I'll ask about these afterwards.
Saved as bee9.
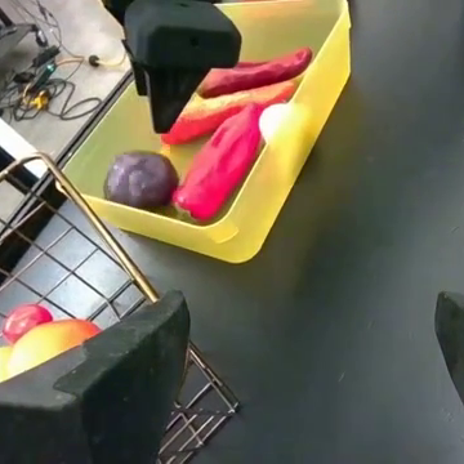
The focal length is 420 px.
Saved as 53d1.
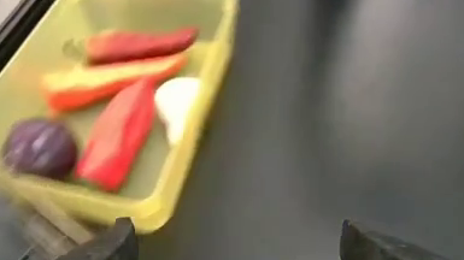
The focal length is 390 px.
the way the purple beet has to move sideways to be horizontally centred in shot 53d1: right.
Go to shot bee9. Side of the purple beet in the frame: left.
